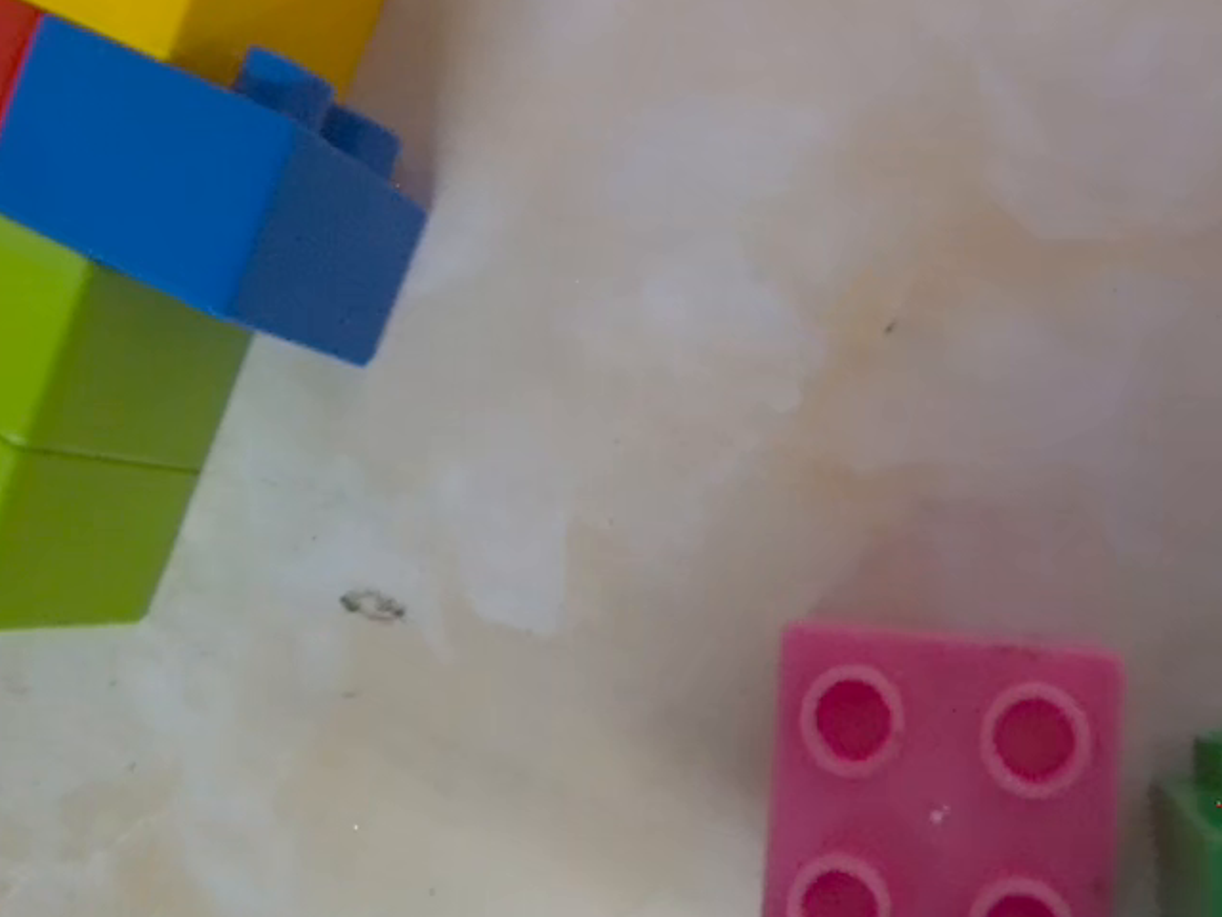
Which would a vertical shutter slit moving right-to-left across the frame expose first, the pink end brick near (x=946, y=746) or the blue brick near (x=231, y=197)?
the pink end brick
Sliding a ruler held flat across the picture from its top edge downward, which of the pink end brick near (x=946, y=746) or the blue brick near (x=231, y=197) does the ruler reach first?
the blue brick
To crop away whatever lies beyond the pink end brick near (x=946, y=746), on the side opposite the blue brick near (x=231, y=197), which edge of the image would you trim, right or left?
right
Scanning the photo bottom row first and moving up, which gets encountered later, the pink end brick near (x=946, y=746) or the blue brick near (x=231, y=197)?
the blue brick
